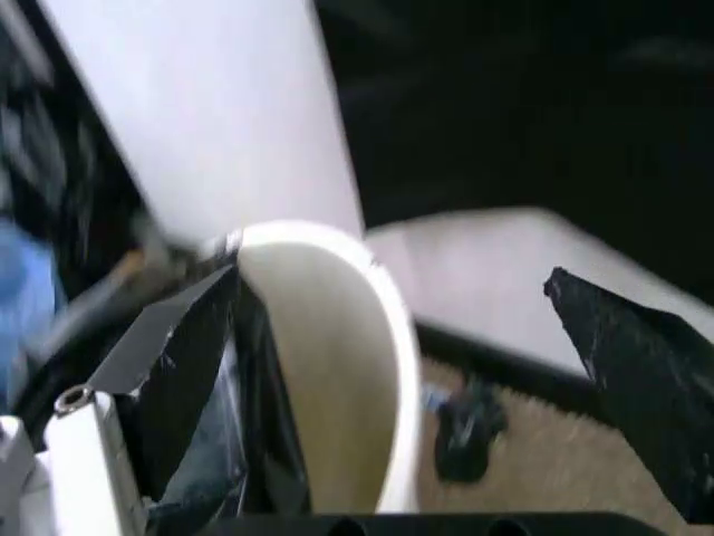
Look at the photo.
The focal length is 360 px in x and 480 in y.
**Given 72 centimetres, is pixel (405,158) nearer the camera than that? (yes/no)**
Yes

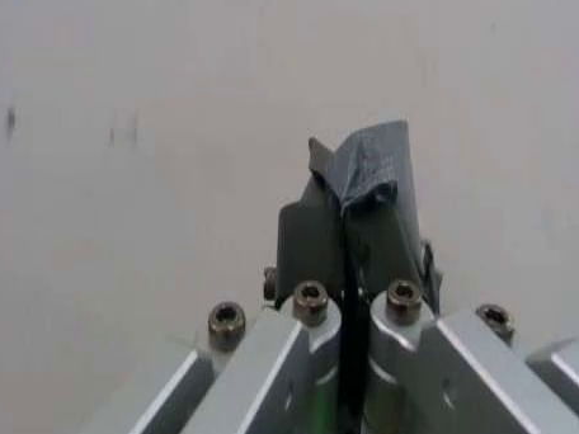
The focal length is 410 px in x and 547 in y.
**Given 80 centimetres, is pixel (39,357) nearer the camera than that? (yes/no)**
Yes

